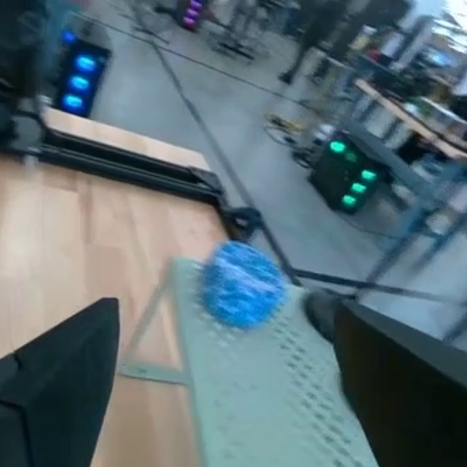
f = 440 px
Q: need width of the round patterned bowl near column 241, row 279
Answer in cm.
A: 6.1 cm
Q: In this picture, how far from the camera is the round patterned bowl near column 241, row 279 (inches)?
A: Roughly 12.1 in.
